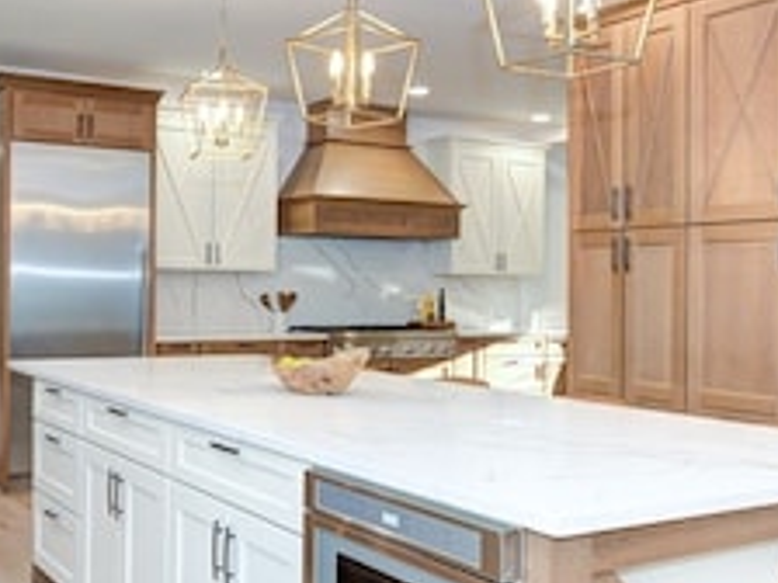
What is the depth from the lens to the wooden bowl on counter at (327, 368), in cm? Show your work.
Edge pixels: (274, 373), (370, 358)
Actual span across the line of sight ≈ 28.8 cm
Span in pixels = √((370 − 274)² + (373 − 358)²) = 97 px
Focal length ≈ 1020 px
Depth = focal length × actual span ÷ span in pixels = 1020 × 28.8 ÷ 97 = 302.8 cm
